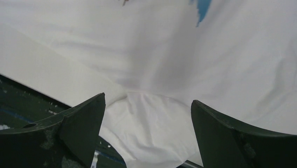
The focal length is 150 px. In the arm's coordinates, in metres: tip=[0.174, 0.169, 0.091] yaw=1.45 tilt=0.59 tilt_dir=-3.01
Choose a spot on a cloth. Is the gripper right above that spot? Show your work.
Cloth: at (157, 52)
Going straight down, the gripper lands at: (156, 79)
Offset right in the picture ~ 0.001 m
Offset up in the picture ~ 0.039 m
Picture right, in the arm's axes = (cos(yaw), sin(yaw)) = (cos(1.45), sin(1.45)) = (0.121, 0.993)
Picture up, in the arm's axes = (-sin(yaw), cos(yaw)) = (-0.993, 0.121)
Move = offset right * picture right + offset up * picture up = 0.001 * (0.121, 0.993) + 0.039 * (-0.993, 0.121) = (-0.039, 0.006) m
Goal = tip + move = (0.174, 0.169) + (-0.039, 0.006) = (0.135, 0.175) m
Distance to move = sqrt((-0.039)**2 + 0.006**2) = 0.039 m
Lined up (within 0.02 m)? 0.039 >= 0.02, so no
